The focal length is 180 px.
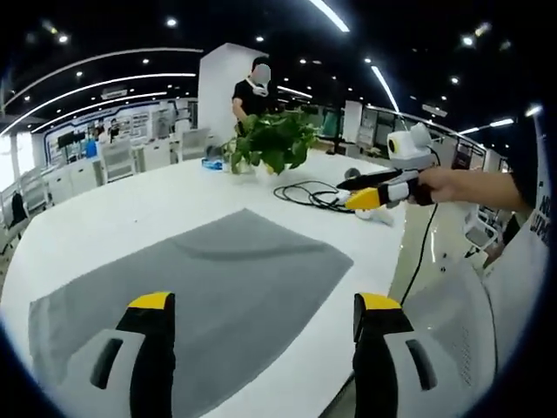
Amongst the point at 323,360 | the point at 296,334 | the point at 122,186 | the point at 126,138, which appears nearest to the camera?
the point at 323,360

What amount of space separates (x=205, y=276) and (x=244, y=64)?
396.6cm

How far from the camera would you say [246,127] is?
69.8 centimetres

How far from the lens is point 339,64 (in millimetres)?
3201

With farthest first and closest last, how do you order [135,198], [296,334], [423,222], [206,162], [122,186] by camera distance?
[423,222], [206,162], [122,186], [135,198], [296,334]

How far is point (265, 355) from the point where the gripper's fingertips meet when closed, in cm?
15.2

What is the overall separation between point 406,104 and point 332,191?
19.582 feet

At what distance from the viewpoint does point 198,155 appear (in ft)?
8.528

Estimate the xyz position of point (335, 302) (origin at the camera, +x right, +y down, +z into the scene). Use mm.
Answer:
(104, 153, 270)

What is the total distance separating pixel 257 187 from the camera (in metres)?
0.699

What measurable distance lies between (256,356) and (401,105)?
654.1 cm

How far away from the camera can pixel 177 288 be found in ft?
0.879

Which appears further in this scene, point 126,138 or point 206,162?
point 126,138

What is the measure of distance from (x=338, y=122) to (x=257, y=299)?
6.223 feet

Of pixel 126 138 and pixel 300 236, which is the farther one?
pixel 126 138

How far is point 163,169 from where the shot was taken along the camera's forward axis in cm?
89.9

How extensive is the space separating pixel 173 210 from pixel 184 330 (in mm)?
391

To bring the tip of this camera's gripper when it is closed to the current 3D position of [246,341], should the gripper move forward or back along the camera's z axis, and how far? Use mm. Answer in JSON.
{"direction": "forward", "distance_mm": 79}

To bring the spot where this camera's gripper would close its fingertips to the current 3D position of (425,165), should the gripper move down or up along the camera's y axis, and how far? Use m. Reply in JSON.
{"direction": "up", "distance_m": 0.124}

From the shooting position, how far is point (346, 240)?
1.410ft

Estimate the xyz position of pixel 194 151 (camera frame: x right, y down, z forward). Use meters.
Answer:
(-1.214, -0.915, 2.546)

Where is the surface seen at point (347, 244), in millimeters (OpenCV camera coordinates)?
(180, 79, 417)

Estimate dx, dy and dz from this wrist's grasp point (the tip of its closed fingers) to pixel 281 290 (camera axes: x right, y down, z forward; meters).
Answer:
(0.016, 0.083, 0.167)

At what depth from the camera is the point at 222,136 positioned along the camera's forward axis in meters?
3.070

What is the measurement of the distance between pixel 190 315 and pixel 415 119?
6.726m

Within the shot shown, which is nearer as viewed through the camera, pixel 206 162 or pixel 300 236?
pixel 300 236

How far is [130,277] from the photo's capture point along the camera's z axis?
26.1cm
